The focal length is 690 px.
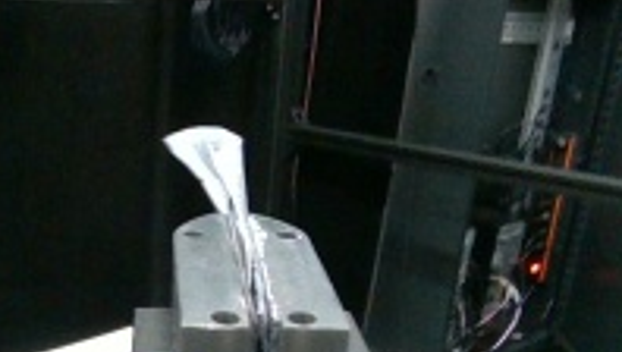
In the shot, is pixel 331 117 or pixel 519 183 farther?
pixel 331 117

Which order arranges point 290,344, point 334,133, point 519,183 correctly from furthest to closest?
point 334,133 > point 519,183 > point 290,344

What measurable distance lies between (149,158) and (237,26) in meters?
0.372

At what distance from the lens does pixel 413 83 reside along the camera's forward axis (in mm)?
1619

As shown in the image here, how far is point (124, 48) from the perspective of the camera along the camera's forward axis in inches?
59.22

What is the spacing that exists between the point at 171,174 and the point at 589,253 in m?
1.147

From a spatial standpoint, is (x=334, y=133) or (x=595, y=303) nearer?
(x=334, y=133)

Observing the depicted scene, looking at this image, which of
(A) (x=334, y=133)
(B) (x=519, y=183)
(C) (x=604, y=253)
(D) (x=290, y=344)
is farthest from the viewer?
(C) (x=604, y=253)

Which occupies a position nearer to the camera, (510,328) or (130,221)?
(130,221)

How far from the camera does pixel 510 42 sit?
6.220 feet

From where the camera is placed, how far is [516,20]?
189.0 cm

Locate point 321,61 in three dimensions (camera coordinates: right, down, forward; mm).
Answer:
(17, -260, 1640)

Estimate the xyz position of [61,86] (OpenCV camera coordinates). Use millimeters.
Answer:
(-526, -192, 1400)

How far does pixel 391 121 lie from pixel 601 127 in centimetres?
70.5

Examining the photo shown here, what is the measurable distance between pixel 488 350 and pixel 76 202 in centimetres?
125.2

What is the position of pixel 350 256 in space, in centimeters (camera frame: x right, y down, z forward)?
(8.6, 19.0, 164.1)

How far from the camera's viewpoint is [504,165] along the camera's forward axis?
1.252 meters

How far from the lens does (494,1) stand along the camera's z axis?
5.328ft

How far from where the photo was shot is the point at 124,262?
160.9 centimetres

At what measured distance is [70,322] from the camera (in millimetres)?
1513

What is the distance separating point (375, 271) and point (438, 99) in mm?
430

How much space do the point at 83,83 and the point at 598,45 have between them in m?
1.350

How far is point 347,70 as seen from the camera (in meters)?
1.615
